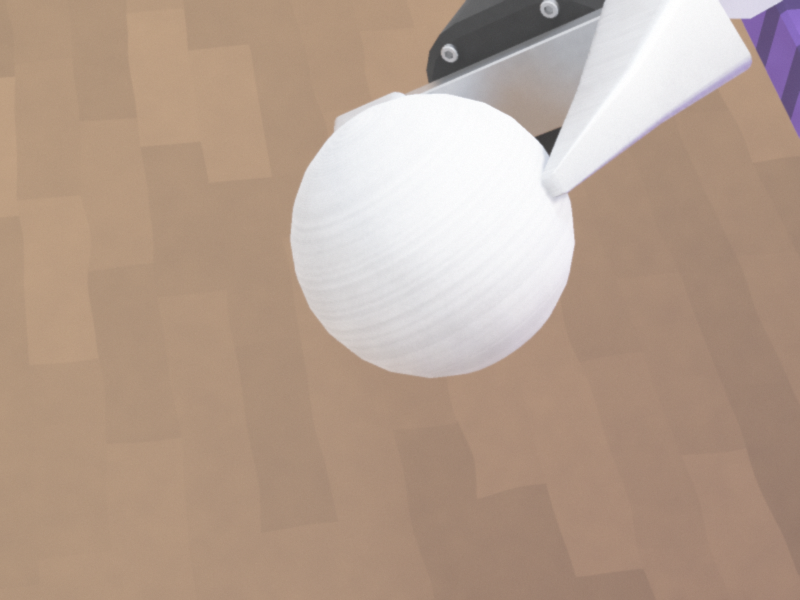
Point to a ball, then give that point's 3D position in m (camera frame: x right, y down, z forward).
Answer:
(431,236), at (0.007, -0.014, 0.360)

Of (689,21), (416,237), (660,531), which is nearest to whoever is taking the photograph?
(416,237)

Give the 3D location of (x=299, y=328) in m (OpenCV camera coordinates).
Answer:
(-0.089, 0.025, 1.472)

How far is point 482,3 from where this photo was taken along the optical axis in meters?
0.443

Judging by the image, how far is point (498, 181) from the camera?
0.365 metres

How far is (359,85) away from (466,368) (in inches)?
52.11

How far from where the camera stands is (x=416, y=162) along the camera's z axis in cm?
36.4

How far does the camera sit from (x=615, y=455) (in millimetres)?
1398

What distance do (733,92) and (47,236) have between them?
0.706 meters

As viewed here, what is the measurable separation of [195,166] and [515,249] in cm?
125.7

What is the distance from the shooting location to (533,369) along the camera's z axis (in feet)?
4.773

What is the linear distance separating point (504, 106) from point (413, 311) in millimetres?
96

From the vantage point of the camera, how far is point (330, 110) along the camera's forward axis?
1.659 metres

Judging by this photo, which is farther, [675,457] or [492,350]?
[675,457]

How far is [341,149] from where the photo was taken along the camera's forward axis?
375 millimetres

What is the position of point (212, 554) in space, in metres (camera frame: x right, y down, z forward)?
(-0.148, 0.201, 1.316)

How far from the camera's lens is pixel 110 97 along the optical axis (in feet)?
5.430

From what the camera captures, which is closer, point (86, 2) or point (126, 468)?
point (126, 468)
